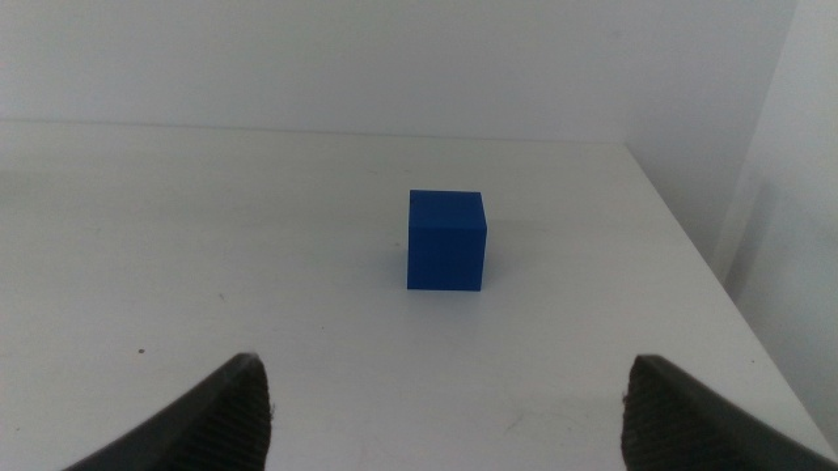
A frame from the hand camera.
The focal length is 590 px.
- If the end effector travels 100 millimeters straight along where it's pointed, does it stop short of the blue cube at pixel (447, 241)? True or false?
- true
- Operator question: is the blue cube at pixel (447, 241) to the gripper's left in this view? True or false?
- false
